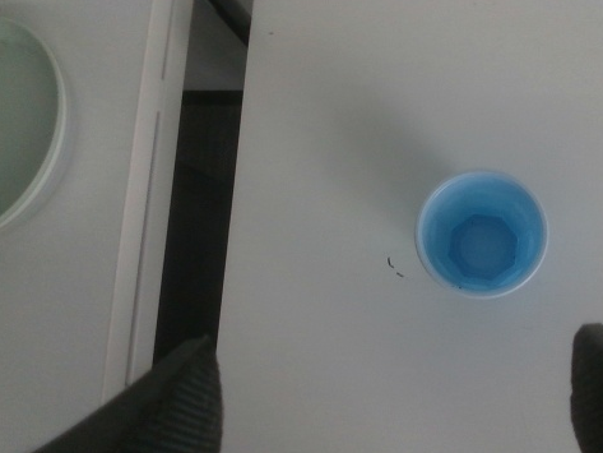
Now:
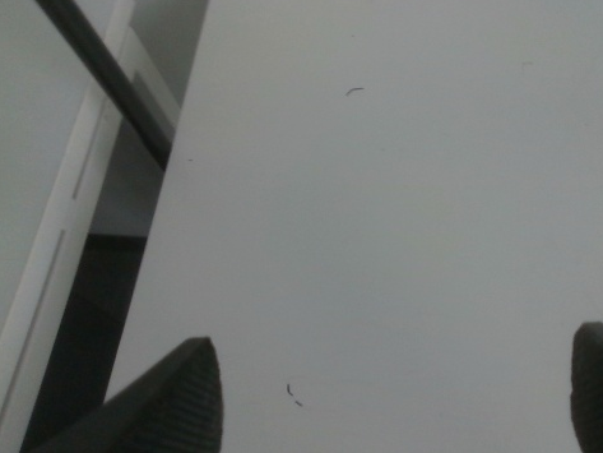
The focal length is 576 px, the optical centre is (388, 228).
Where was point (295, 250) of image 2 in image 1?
[384, 126]
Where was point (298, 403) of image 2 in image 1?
[399, 275]
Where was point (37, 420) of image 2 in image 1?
[169, 289]
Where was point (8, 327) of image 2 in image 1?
[130, 210]
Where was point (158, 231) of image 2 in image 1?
[249, 111]
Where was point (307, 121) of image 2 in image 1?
out of view
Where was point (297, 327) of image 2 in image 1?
[392, 203]
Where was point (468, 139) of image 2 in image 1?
out of view
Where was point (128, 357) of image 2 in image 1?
[240, 235]
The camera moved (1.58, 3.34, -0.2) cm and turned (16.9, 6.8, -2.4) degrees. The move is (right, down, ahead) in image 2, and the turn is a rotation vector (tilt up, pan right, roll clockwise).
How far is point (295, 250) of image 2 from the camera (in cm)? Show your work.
In image 1: (384, 126)
Lens distortion: small
With the camera's turn undone = (384, 126) rotated by (-16.9, -6.8, 2.4) degrees = (316, 296)
Disparity in y = 296 - 250 = 46 px
Pixels from centre = 296 - 228 = 68 px
Depth = (focal length × move down - pixels from centre × move ahead) / disparity = (576 × 3.34 - 68 × (-0.2)) / 46 = (1923.84 - (-13.6)) / 46 = 1937.44 / 46 = 42.1 cm
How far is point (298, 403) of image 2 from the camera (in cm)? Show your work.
In image 1: (399, 275)
Lens distortion: small
With the camera's turn undone = (399, 275) rotated by (-16.9, -6.8, 2.4) degrees = (322, 456)
Disparity in y = 456 - 403 = 53 px
Pixels from centre = 456 - 228 = 228 px
Depth = (focal length × move down - pixels from centre × move ahead) / disparity = (576 × 3.34 - 228 × (-0.2)) / 53 = (1923.84 - (-45.6)) / 53 = 1969.44 / 53 = 37.2 cm
